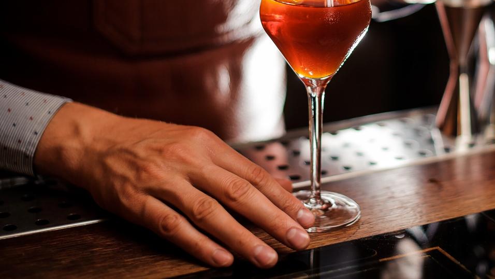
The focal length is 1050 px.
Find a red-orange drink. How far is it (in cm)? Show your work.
Location: (314, 27)
Edge pixels: (262, 22), (364, 30)
Span in pixels = √((364 - 262)² + (30 - 22)²) = 102 px
True span ≈ 6.4 cm
Distance = focal length × true span / span in pixels = 1050 × 6.4 / 102 = 65.9 cm
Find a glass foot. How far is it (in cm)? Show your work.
Location: (331, 211)
Edge pixels: (294, 196), (359, 217)
Span in pixels = √((359 - 294)² + (217 - 196)²) = 68 px
True span ≈ 4.3 cm
Distance = focal length × true span / span in pixels = 1050 × 4.3 / 68 = 66.4 cm
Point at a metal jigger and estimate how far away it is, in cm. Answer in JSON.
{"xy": [457, 46], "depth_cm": 81.2}
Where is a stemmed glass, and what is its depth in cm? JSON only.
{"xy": [317, 57], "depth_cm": 65.9}
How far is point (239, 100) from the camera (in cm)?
95.3
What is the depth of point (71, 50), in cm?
84.0
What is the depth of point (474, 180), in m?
0.732
